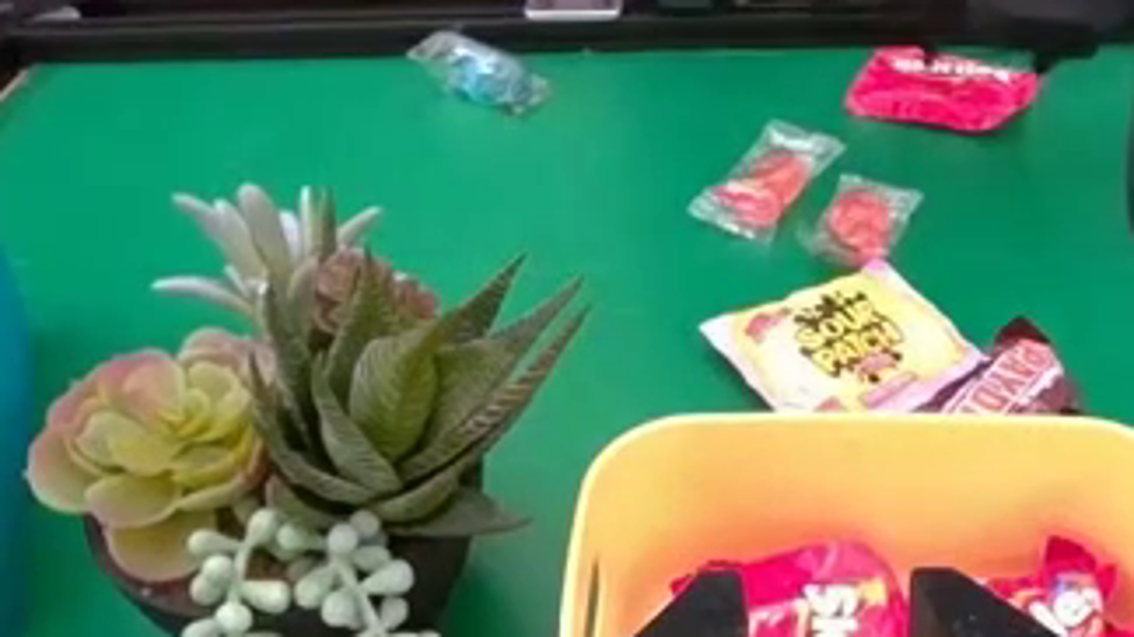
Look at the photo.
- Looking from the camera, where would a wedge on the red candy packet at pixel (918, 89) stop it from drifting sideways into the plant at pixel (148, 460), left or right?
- left
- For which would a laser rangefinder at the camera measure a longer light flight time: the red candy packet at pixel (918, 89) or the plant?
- the red candy packet
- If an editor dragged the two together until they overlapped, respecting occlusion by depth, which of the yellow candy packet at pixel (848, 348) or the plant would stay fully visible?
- the plant
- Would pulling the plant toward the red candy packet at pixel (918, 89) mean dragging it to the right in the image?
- yes
